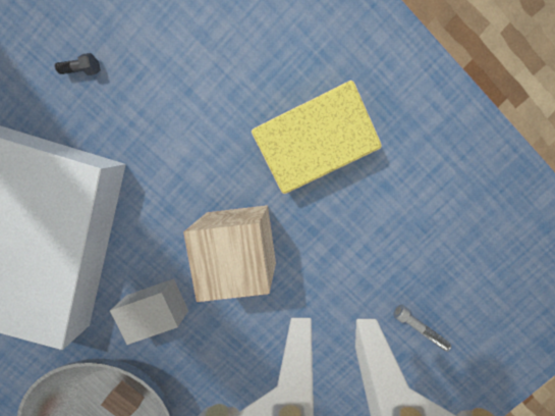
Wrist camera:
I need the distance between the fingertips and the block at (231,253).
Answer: 154 millimetres
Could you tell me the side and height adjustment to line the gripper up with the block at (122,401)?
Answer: 191 millimetres to the left, 199 millimetres down
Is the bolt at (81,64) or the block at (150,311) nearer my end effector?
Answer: the block
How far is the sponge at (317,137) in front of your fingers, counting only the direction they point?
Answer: 168 millimetres
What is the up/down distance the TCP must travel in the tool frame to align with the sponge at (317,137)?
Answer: 60 millimetres up
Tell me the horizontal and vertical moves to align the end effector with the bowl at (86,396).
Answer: 238 millimetres to the left, 206 millimetres down
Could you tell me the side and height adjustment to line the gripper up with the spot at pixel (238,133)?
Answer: 71 millimetres to the left, 63 millimetres up
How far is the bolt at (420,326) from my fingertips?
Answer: 243 millimetres
